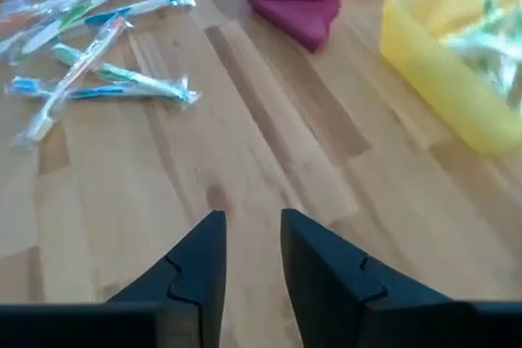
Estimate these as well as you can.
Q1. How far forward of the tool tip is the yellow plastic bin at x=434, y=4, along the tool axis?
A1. 13.2 in

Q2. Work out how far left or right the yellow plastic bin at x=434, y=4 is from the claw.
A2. right by 8.6 in

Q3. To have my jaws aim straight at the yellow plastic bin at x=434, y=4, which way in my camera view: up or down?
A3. up

